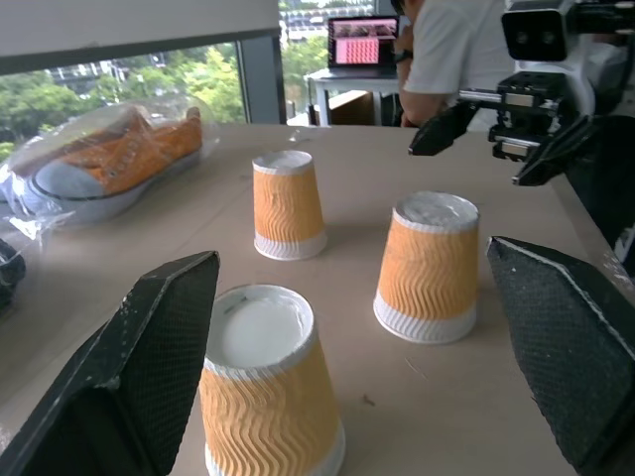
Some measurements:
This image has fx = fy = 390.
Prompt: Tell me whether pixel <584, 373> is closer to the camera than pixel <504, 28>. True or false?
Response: true

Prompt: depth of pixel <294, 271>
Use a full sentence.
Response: Pixel <294, 271> lies at roughly 343 millimetres from the camera.

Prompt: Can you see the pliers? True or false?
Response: false

